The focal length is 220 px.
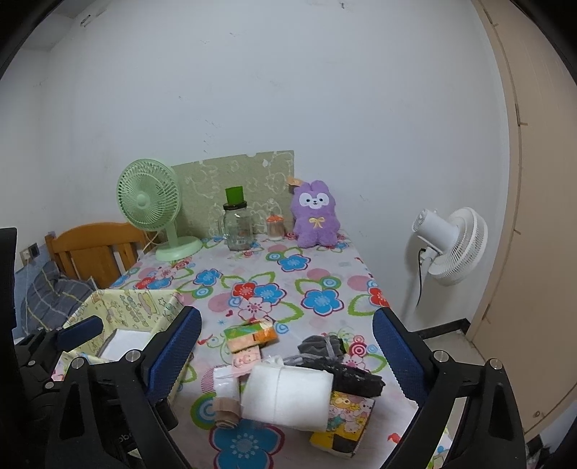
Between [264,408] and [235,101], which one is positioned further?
[235,101]

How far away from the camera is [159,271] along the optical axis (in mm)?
575

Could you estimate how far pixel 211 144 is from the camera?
0.672 metres

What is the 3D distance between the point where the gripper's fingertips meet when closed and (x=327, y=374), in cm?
13.7

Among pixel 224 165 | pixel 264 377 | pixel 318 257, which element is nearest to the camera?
pixel 264 377

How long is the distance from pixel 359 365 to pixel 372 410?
0.077m

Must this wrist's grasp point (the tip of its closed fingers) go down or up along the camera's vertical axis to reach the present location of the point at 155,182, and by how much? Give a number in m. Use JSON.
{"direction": "up", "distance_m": 0.211}

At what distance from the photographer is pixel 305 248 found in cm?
64.5

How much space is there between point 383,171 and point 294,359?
0.690 m

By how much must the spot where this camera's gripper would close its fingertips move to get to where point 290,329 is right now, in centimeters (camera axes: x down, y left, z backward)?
(10.0, -0.6, -22.3)

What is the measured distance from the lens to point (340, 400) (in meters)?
0.199

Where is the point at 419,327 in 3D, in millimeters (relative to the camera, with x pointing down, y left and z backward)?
(446, -739, -1023)

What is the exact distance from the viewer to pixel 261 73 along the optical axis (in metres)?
0.571

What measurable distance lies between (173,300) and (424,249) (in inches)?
29.42

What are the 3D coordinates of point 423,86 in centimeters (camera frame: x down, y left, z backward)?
(-61.2, -52.0, -55.8)

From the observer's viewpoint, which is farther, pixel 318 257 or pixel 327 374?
pixel 318 257

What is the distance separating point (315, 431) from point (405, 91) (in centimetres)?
95.2

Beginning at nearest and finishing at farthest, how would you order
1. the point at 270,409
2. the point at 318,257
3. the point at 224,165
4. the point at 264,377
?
the point at 270,409 < the point at 264,377 < the point at 318,257 < the point at 224,165

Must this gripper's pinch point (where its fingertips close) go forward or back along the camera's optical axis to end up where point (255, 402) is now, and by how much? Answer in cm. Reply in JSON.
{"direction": "forward", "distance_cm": 5.8}

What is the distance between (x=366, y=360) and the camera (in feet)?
0.900

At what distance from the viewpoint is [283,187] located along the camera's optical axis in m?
0.736

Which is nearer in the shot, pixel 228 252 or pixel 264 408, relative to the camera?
pixel 264 408

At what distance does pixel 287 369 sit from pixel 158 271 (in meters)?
0.520

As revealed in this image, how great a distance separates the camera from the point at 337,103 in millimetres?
615

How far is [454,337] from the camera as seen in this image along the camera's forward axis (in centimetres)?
100.9

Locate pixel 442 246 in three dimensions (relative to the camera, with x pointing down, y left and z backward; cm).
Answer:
(-0.2, -52.2, -61.2)

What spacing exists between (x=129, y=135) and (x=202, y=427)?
94.8 cm
